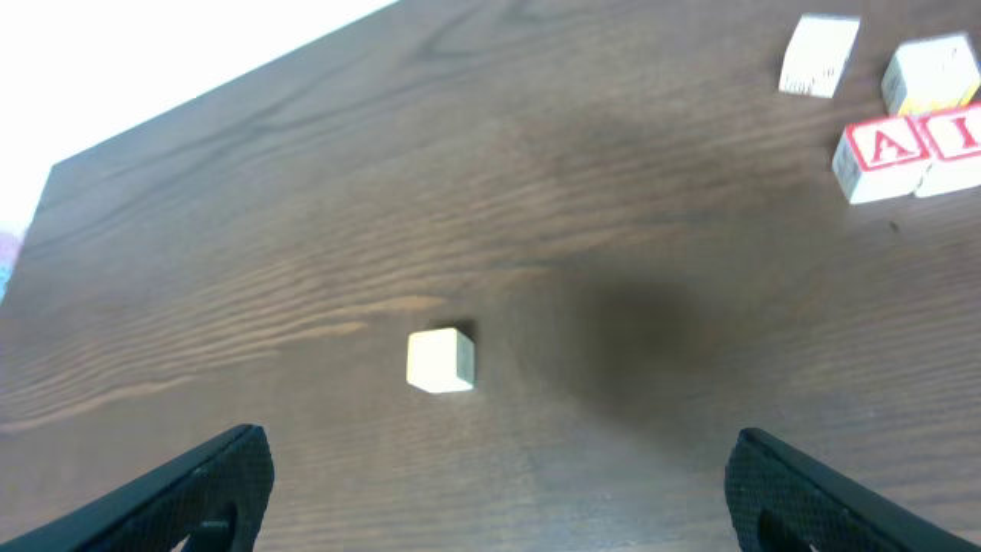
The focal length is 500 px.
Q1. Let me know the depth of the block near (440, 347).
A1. Roughly 28.8cm from the viewpoint.

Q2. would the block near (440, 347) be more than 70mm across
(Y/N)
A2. N

